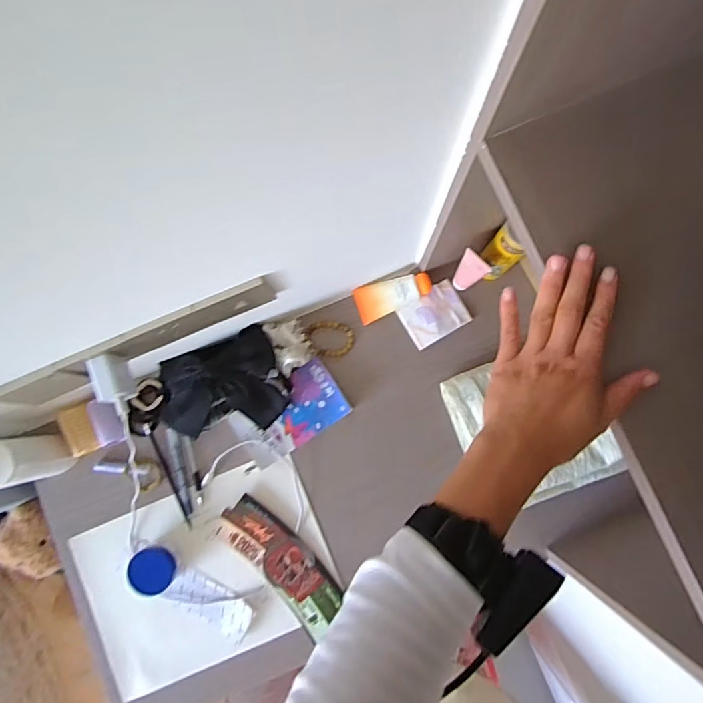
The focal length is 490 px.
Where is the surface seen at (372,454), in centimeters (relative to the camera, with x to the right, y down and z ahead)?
(3.3, 16.0, 76.8)

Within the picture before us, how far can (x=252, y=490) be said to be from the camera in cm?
74.5

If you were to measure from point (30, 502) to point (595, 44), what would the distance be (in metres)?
0.932

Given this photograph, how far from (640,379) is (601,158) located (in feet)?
0.580

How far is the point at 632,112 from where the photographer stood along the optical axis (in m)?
0.389

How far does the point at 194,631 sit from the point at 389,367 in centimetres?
49.1

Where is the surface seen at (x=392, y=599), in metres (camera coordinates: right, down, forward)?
(0.023, 0.141, 0.280)

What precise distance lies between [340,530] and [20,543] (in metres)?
0.499

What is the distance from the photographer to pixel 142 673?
0.730m

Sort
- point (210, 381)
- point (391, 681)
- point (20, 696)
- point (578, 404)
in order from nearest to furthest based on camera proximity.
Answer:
1. point (391, 681)
2. point (578, 404)
3. point (210, 381)
4. point (20, 696)

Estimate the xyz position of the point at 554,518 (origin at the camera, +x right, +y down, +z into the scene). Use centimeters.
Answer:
(30.2, 24.9, 73.2)

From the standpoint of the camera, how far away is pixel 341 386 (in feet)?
2.529

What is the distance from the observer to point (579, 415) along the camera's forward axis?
350 millimetres

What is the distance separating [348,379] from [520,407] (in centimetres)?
43.5

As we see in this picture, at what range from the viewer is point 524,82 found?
328 mm

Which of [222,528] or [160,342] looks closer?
[160,342]

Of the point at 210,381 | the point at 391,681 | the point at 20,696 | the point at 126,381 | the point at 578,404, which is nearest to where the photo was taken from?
the point at 391,681

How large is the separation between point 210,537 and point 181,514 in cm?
5.8

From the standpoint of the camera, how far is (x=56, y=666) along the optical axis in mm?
937

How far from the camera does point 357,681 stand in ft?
0.844

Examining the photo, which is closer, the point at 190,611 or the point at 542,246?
the point at 542,246

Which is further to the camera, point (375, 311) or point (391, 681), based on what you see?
point (375, 311)

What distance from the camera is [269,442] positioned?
0.740 metres
